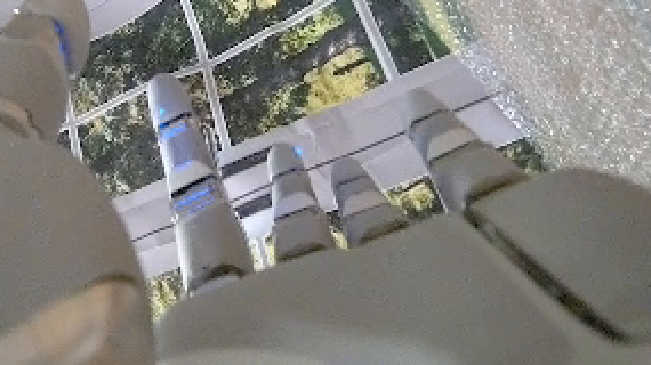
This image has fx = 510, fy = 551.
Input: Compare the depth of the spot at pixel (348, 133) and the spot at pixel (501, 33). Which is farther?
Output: The spot at pixel (348, 133).
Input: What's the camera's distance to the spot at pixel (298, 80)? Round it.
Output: 60 cm.
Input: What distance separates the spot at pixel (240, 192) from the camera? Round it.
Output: 58 cm.
